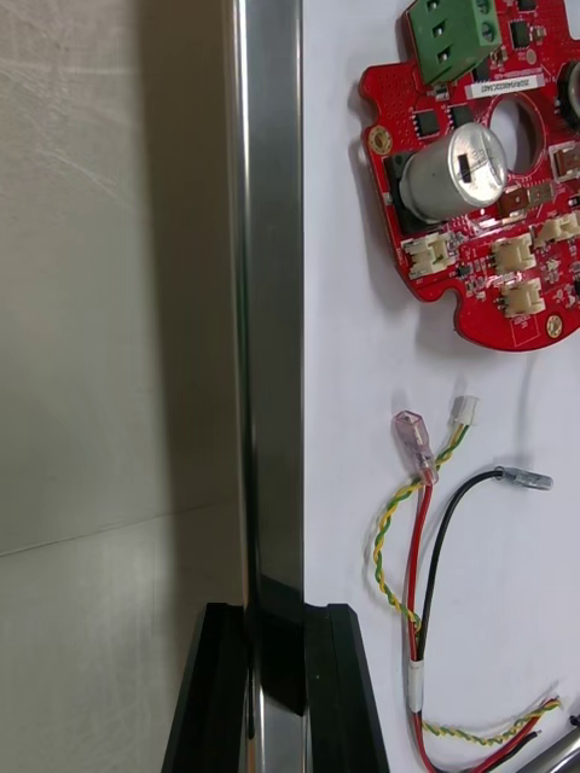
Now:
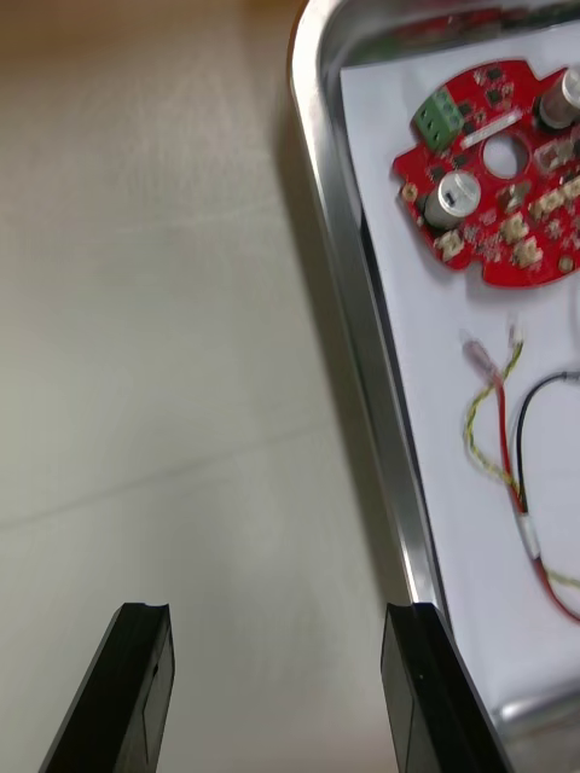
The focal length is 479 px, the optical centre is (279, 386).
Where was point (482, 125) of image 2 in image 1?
[498, 71]
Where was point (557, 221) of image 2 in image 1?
[557, 259]
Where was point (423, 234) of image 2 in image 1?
[388, 223]
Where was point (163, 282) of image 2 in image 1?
out of view
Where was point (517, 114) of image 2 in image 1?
[541, 77]
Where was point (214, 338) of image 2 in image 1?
out of view
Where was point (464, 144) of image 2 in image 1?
[470, 91]
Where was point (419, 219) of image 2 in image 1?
[388, 193]
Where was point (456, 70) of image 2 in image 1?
out of view
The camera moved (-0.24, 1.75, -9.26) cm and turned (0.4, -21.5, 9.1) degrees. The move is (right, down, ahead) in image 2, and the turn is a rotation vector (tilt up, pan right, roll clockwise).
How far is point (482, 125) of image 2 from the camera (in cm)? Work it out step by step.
In image 1: (498, 71)
Lens distortion: small
Corrected for the turn = (498, 71) rotated by (-0.4, 21.5, -9.1) degrees = (695, -66)
Shift in x = 695 - 482 = 213 px
Pixels from centre = 695 - 279 = 416 px
Depth = (focal length * move right - pixels from centre * move ahead) / shift = (479 * (-0.24) - 416 * (-9.26)) / 213 = (-114.96 - (-3852.16)) / 213 = 3737.2 / 213 = 17.5 cm
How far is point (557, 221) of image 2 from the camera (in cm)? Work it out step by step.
In image 1: (557, 259)
Lens distortion: small
Corrected for the turn = (557, 259) rotated by (-0.4, 21.5, -9.1) degrees = (843, 140)
Shift in x = 843 - 557 = 286 px
Pixels from centre = 843 - 279 = 564 px
Depth = (focal length * move right - pixels from centre * move ahead) / shift = (479 * (-0.24) - 564 * (-9.26)) / 286 = (-114.96 - (-5222.64)) / 286 = 5107.68 / 286 = 17.9 cm
